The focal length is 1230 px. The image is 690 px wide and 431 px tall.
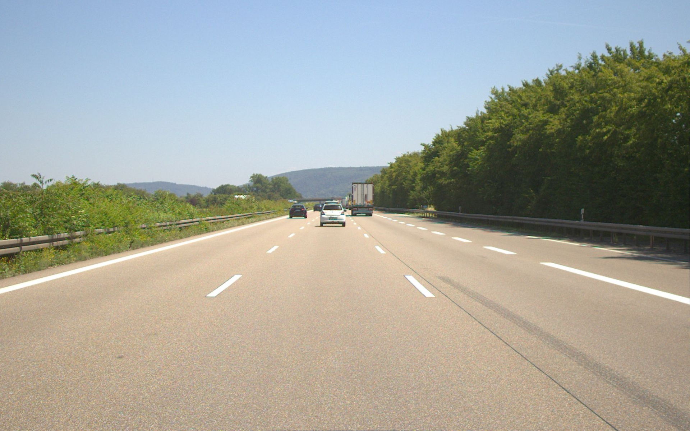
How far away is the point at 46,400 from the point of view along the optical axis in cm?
940

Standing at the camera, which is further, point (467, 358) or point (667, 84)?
point (667, 84)

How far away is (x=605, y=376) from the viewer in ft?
35.0

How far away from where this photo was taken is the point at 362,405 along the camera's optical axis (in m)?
9.14

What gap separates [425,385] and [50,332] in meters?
5.71

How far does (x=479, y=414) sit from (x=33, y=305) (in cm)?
1048

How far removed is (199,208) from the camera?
61880 millimetres

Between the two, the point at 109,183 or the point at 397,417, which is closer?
the point at 397,417

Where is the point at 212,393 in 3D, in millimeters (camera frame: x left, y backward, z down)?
(1018, -9654, 1422)

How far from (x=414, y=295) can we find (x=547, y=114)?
2047 inches

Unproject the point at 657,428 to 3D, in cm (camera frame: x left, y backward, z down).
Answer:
(-211, -825, 145)

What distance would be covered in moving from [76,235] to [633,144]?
2928 centimetres

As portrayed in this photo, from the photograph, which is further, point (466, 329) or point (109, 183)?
point (109, 183)

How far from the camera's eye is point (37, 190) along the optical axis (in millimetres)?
33665

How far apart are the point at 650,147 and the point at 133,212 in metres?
22.5

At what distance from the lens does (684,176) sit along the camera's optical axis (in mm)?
46729

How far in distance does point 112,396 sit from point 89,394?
0.24m

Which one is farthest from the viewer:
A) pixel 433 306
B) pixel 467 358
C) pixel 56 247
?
pixel 56 247

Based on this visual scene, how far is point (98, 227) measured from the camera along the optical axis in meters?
35.0

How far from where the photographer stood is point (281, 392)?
974cm

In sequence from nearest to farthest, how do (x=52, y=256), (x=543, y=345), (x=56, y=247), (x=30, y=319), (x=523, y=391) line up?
(x=523, y=391), (x=543, y=345), (x=30, y=319), (x=52, y=256), (x=56, y=247)

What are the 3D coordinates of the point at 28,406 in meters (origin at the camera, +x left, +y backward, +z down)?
(2.31, -9.05, 1.42)

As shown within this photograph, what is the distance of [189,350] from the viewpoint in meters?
12.5
